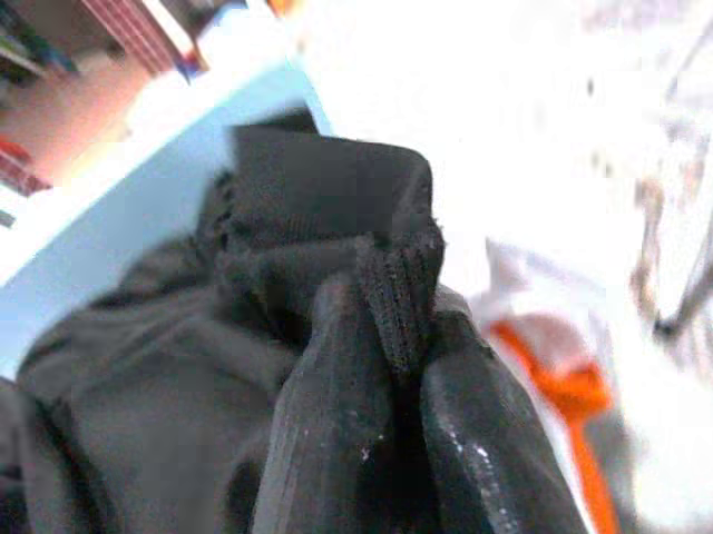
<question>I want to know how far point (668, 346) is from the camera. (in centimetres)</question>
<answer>It's 73.1 cm away.</answer>
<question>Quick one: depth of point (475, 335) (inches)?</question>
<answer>Close to 2.8 in.</answer>
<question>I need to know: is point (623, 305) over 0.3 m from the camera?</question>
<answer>yep</answer>
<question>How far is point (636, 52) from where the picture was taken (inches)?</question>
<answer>Approximately 40.6 in.</answer>
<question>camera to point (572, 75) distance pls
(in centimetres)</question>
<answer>It's about 107.1 cm away.</answer>
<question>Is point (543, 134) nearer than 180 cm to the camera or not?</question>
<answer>yep</answer>
